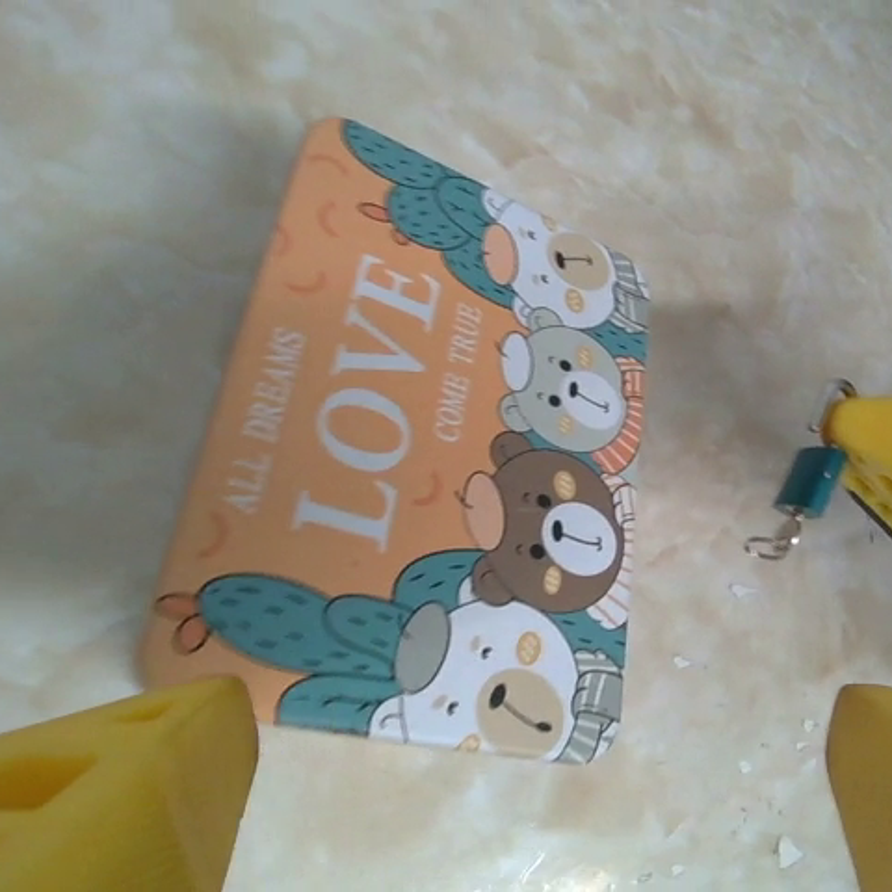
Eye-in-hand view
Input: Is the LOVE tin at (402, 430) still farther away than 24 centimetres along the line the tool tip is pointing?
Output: no
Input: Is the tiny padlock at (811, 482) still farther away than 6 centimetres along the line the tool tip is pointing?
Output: yes
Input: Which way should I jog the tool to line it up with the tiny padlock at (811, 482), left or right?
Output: right
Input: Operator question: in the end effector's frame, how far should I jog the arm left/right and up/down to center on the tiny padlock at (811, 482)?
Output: right by 9.6 centimetres, down by 5.2 centimetres
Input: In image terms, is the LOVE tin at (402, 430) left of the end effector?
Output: yes
